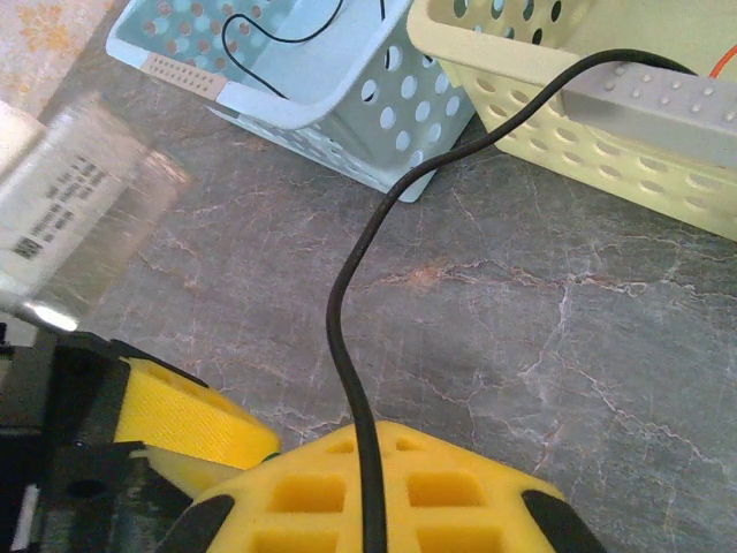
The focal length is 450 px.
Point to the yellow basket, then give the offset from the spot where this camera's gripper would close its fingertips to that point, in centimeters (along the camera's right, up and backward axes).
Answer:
(553, 138), offset (6.4, 8.3, -6.8)

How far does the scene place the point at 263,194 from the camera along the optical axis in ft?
0.917

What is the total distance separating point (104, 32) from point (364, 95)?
51.1 centimetres

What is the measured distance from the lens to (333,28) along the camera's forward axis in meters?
0.297

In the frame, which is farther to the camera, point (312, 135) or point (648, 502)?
point (312, 135)

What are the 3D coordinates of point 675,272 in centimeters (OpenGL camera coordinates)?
(10.8, 0.0, -15.9)

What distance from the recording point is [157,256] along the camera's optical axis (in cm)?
31.1

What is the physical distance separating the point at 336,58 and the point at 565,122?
0.187 metres

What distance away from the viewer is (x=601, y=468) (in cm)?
15.0

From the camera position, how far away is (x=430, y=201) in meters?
0.219

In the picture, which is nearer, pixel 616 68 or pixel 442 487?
pixel 442 487

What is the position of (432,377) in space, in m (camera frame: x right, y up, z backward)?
(0.025, -0.044, -0.188)

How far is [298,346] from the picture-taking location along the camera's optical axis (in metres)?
0.227

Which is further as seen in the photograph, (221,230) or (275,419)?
(221,230)

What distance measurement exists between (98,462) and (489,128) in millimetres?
172

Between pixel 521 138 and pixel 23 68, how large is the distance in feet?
1.961

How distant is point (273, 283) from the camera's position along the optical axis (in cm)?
25.0

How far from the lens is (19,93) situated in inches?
20.44
